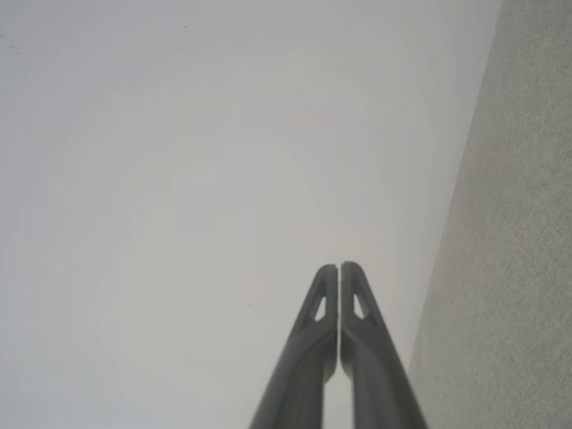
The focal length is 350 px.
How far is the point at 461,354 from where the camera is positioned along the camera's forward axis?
0.32 meters

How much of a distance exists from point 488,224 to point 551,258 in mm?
90

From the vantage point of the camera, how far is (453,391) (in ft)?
1.11

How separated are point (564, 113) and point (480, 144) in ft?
0.42

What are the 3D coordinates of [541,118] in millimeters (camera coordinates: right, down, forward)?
(166, -63, 206)

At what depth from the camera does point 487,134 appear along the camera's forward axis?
0.953ft

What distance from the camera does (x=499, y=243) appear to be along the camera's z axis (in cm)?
25.2

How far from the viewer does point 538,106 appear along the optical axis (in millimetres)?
208

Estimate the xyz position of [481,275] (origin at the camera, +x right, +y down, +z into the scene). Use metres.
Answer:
(0.170, 0.054, 0.283)

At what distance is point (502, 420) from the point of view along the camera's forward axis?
0.24 m

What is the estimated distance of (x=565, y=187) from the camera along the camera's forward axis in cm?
17.8

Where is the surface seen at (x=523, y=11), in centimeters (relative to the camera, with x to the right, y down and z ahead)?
(18.0, -15.6, 24.0)

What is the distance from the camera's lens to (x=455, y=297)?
0.34 metres

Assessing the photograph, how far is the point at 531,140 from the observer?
21.6cm
